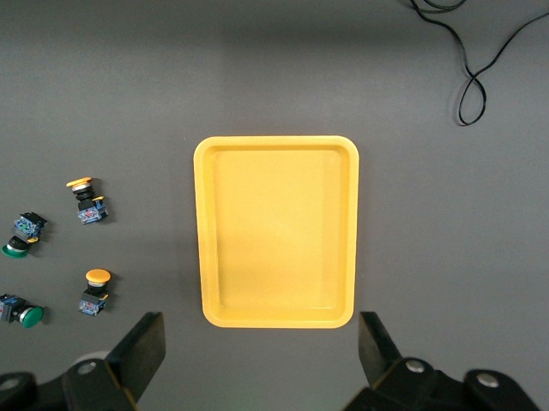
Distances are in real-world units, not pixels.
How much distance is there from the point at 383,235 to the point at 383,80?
0.843ft

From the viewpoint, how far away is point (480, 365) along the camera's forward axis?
620mm

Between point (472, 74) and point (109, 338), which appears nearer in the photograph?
point (472, 74)

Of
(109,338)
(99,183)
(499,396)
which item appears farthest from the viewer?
(109,338)

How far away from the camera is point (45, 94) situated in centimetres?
55.7

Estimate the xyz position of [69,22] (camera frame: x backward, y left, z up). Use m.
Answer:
(-0.534, 0.337, 0.300)

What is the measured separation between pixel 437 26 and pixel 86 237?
69.5cm

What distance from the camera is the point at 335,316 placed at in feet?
1.94

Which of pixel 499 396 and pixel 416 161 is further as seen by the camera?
pixel 416 161

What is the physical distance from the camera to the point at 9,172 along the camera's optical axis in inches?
23.08

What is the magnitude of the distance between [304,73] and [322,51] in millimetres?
43

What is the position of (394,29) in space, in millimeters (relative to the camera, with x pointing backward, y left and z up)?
(-516, -184, 278)

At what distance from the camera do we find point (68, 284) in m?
0.62

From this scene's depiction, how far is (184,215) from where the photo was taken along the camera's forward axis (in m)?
0.59

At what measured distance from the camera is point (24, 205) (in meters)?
0.60

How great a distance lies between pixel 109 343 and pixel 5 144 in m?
0.41

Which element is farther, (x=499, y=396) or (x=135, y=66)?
(x=135, y=66)

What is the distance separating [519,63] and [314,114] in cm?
33.0

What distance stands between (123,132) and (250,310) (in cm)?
38.6

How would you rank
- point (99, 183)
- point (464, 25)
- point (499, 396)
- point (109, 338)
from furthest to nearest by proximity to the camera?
point (109, 338)
point (99, 183)
point (464, 25)
point (499, 396)

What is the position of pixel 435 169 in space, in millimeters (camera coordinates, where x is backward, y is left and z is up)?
(-554, -266, 62)

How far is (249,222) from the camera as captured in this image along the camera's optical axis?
0.58 m

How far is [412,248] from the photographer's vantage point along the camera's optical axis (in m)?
0.58
